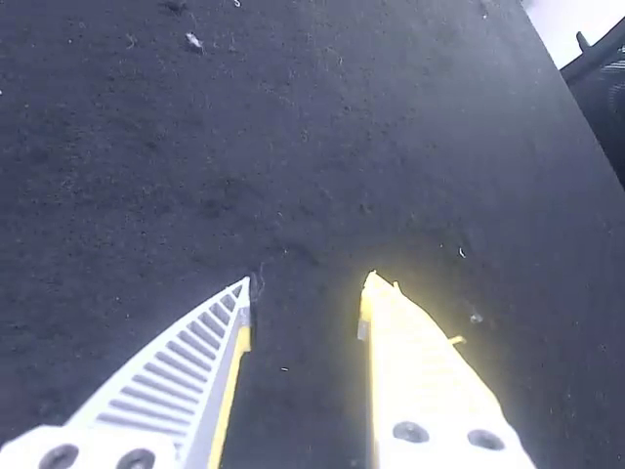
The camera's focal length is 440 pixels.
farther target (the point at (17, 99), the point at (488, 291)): the point at (488, 291)
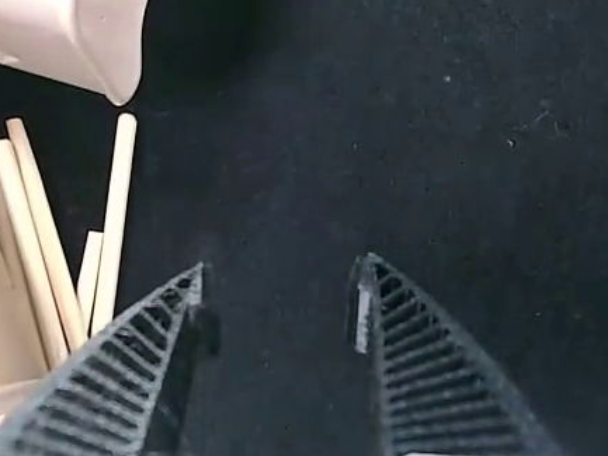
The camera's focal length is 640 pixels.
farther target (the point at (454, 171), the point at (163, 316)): the point at (454, 171)
